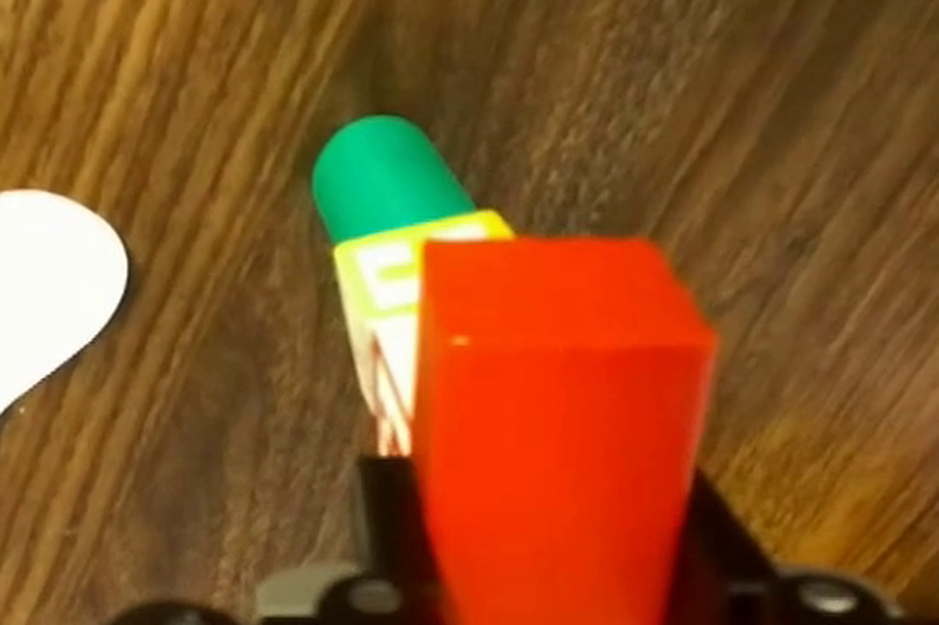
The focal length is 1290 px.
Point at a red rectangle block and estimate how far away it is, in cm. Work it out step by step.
Location: (562, 331)
Endpoints: (422, 487), (684, 505)
Apparent size = √((684 - 422)² + (505 - 487)²) = 263 px
Physical size ≈ 3.0 cm
Depth = focal length × physical size / apparent size = 1290 × 3.0 / 263 = 14.7 cm
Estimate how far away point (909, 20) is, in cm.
28.4
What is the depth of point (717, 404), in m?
0.33
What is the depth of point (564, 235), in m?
0.30
